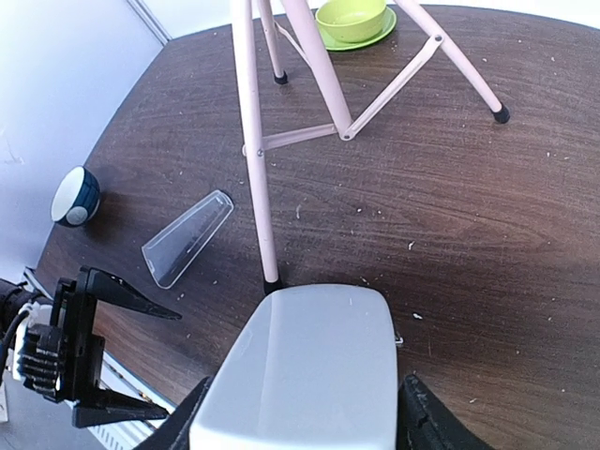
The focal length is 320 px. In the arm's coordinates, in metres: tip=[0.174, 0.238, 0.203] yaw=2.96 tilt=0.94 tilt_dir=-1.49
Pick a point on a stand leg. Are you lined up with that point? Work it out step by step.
Stand leg: at (245, 52)
Where the gripper would land, going straight down: (309, 393)
Offset right in the image ≈ -0.034 m
Offset up in the image ≈ 0.186 m
Image right, in the arm's axes = (cos(yaw), sin(yaw)) = (cos(2.96), sin(2.96)) = (-0.984, 0.181)
Image up, in the arm's axes = (-sin(yaw), cos(yaw)) = (-0.181, -0.984)
Move = offset right · image right + offset up · image up = -0.034 · (-0.984, 0.181) + 0.186 · (-0.181, -0.984) = (0.000, -0.189) m
Target = tip + move = (0.174, 0.238) + (0.000, -0.189) = (0.174, 0.049) m
Length of the move = √(0.000² + (-0.189)²) = 0.189 m
Lined up (within 0.02 m)? 0.189 ≥ 0.02, so no
